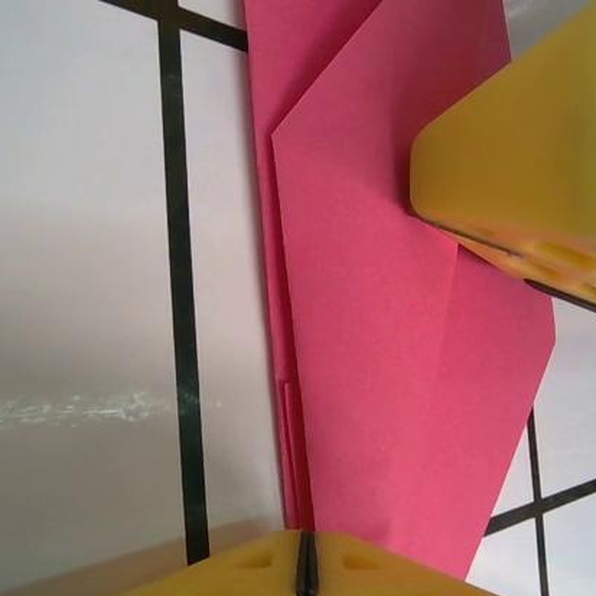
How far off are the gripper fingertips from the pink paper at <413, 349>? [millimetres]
approx 43 mm

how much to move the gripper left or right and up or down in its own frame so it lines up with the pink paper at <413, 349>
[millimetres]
20 mm right and 24 mm up

